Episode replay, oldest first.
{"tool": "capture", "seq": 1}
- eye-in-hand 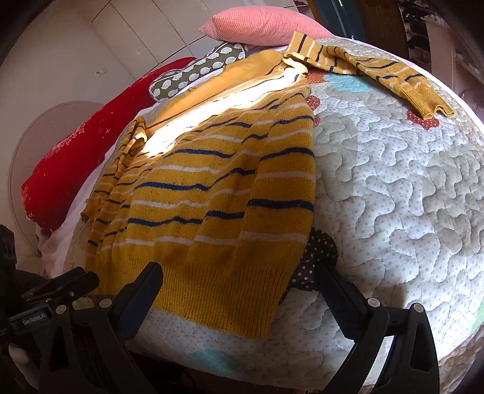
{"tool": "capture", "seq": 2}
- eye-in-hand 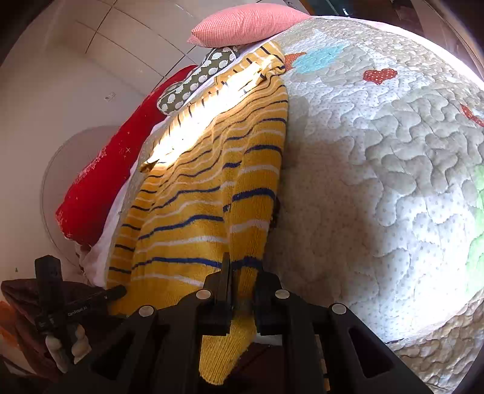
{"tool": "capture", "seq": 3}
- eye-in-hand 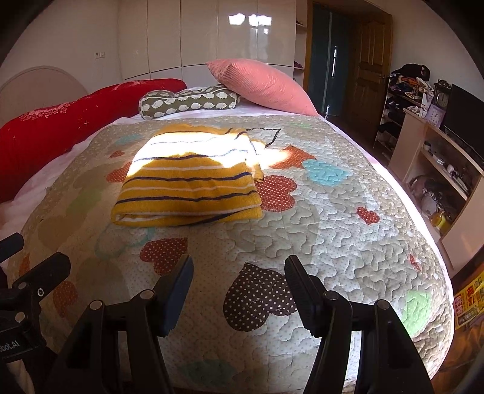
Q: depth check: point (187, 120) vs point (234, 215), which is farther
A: point (187, 120)
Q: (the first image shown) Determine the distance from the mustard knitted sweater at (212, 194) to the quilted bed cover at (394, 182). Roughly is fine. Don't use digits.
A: six inches
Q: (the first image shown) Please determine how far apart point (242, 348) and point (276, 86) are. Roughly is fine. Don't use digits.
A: twelve inches
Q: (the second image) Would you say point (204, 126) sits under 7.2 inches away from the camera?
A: no
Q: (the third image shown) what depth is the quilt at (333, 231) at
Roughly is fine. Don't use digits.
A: nine inches
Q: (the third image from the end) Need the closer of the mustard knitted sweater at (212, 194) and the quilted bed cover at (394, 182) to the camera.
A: the quilted bed cover
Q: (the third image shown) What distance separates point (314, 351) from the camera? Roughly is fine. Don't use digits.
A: five inches
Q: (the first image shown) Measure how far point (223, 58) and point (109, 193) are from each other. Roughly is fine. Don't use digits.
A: twenty-three inches
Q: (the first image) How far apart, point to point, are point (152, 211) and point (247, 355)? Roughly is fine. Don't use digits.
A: six inches
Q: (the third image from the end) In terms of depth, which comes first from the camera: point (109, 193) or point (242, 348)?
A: point (242, 348)
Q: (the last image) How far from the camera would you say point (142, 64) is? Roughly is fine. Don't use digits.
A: sixty inches
